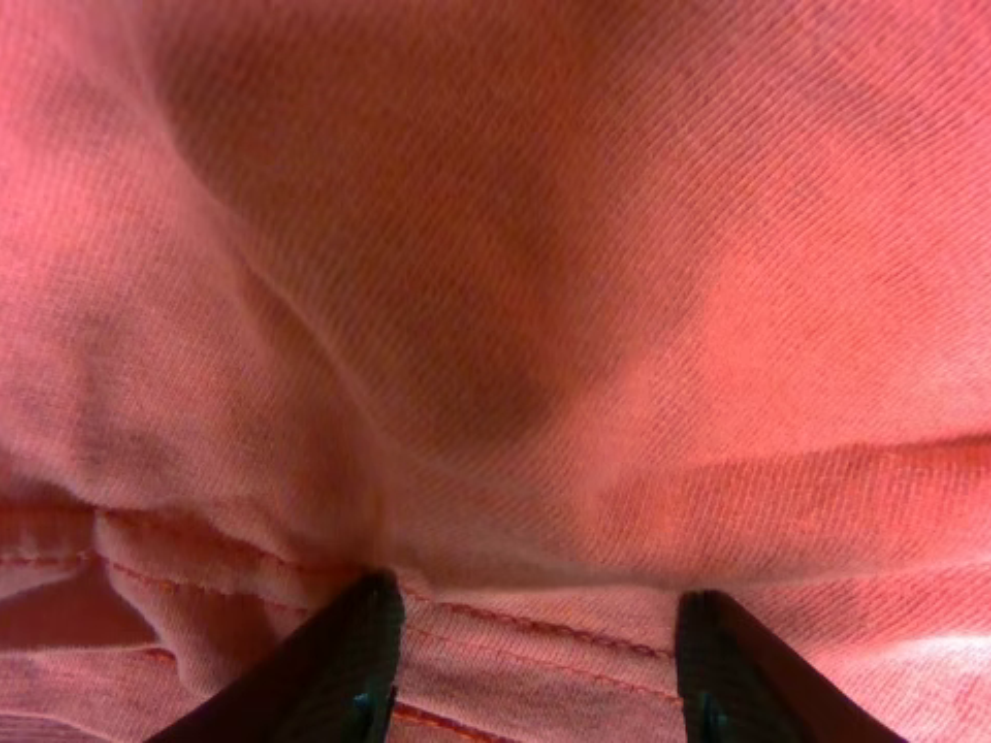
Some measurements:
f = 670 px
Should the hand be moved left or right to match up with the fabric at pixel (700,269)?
To grasp the fabric at pixel (700,269), the jaws have to slide right.

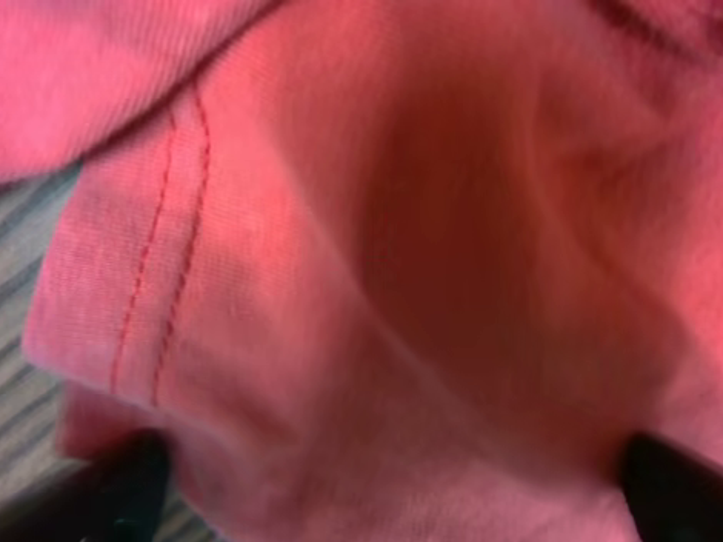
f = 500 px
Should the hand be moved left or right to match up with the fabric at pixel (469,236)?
To grasp the fabric at pixel (469,236), the jaws have to slide right.

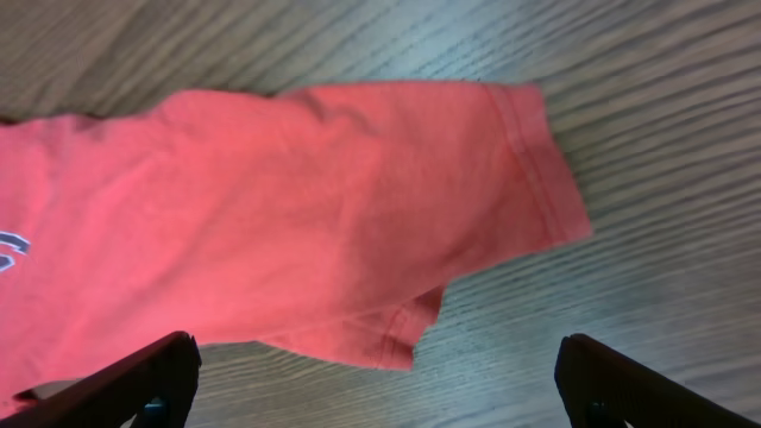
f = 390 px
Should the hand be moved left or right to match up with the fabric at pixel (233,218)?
To grasp the fabric at pixel (233,218), the jaws have to slide left.

